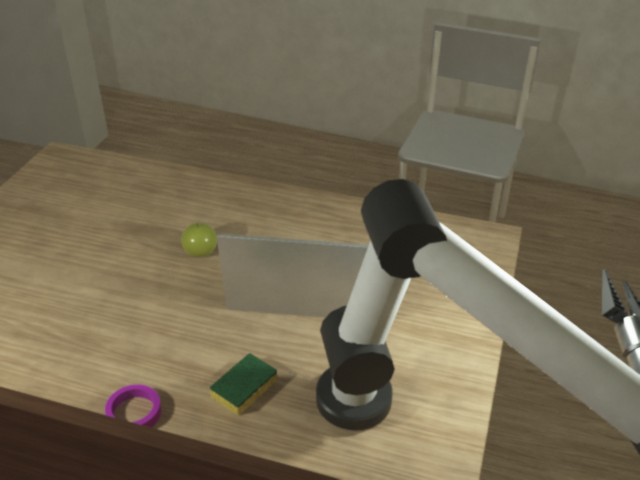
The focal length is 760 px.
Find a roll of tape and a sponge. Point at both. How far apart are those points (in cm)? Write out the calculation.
Roll of tape: pixel (136, 393), depth ≈ 143.2 cm
Sponge: pixel (243, 383), depth ≈ 143.0 cm
Offset in the image plane ≈ 20.2 cm
Depth offset = 143.2 - 143.0 = 0.2 cm
Distance = √(offset in the image plane² + depth offset²) = √(20.2² + 0.2²) = 20.2 cm
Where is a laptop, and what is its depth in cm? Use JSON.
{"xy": [288, 274], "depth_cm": 152.7}
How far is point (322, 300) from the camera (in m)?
1.570
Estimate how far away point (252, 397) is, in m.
1.419
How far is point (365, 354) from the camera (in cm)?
127.3
